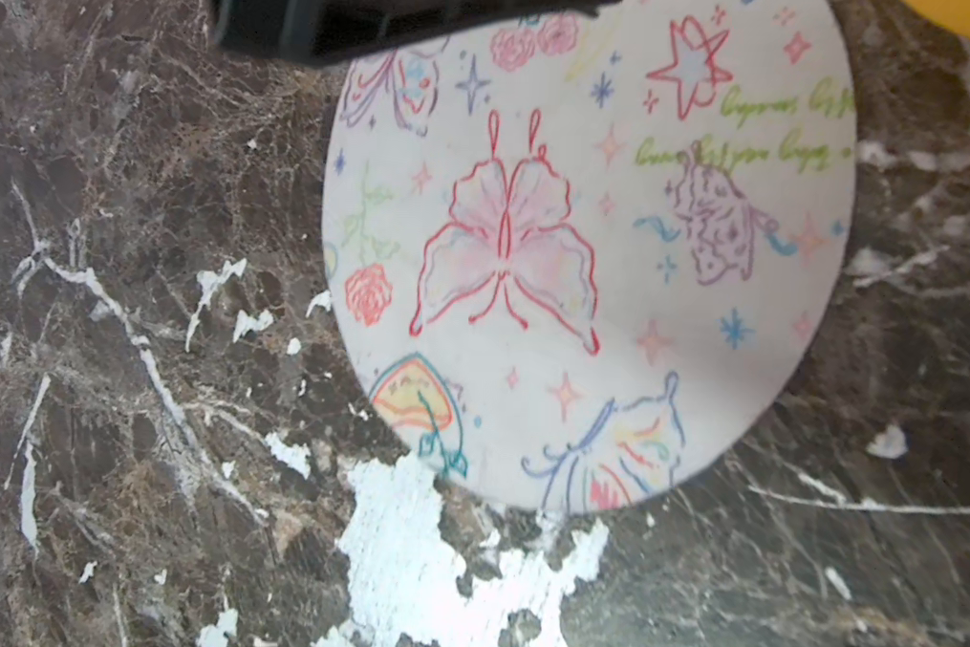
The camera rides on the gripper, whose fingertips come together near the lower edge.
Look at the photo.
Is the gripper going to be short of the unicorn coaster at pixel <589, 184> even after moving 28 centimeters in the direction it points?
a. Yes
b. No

b

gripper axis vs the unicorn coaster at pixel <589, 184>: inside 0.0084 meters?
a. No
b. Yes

a

